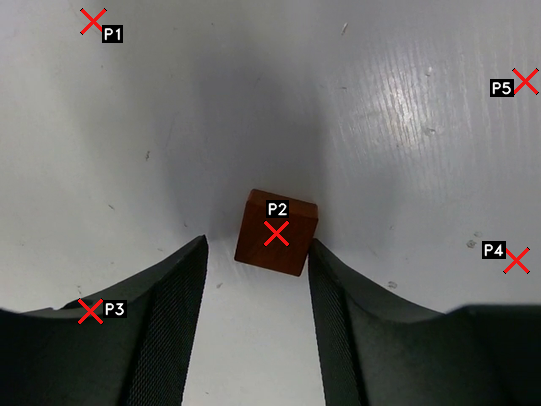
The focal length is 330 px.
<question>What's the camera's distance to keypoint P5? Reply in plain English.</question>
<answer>11.6 cm, roughly.</answer>
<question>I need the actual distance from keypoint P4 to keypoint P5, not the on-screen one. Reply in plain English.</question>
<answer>About 7.6 cm.</answer>
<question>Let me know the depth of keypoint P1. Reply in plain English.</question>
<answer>Maybe 12.2 cm.</answer>
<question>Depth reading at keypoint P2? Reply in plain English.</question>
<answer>The depth is 13.6 cm.</answer>
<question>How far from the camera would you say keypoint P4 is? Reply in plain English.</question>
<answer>It's about 14.4 cm away.</answer>
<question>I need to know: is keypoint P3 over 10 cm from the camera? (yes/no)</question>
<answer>no</answer>
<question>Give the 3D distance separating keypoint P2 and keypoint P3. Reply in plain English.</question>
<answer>About 7.9 cm.</answer>
